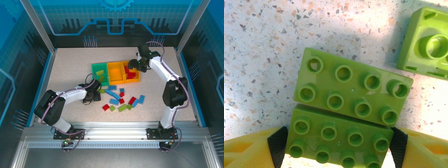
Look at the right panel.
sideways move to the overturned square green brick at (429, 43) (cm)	right by 4.7
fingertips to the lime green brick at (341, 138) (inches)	0.5
